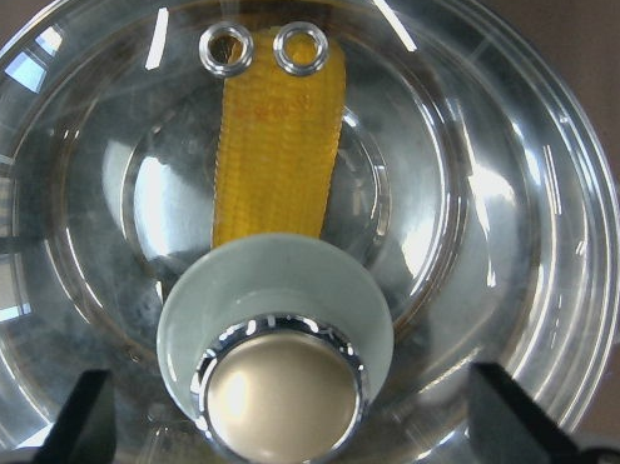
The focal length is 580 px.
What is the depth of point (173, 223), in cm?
29.1
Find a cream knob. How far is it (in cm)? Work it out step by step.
Location: (277, 400)
Edge pixels: (207, 396), (358, 396)
Size in pixels = 358 - 207 = 151 px
Real size ≈ 3.7 cm
Depth = focal length · real size / size in pixels = 580 · 3.7 / 151 = 14.2 cm
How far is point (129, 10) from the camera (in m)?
0.189
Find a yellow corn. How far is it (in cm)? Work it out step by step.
Location: (277, 151)
Edge pixels: (220, 134), (337, 147)
Size in pixels = √((337 - 220)² + (147 - 134)²) = 118 px
Real size ≈ 4.9 cm
Depth = focal length · real size / size in pixels = 580 · 4.9 / 118 = 24.1 cm
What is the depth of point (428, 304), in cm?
27.5
